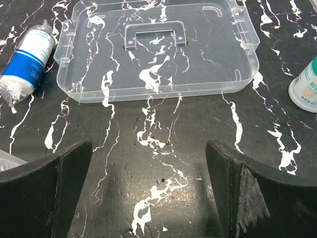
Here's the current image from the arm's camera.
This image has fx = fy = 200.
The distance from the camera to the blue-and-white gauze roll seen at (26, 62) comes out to 22.1 cm.
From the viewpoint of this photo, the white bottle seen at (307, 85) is 18.6 cm away.
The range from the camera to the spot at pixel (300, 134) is 19.3 cm.
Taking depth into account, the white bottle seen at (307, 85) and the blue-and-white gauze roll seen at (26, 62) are 29.8 cm apart.
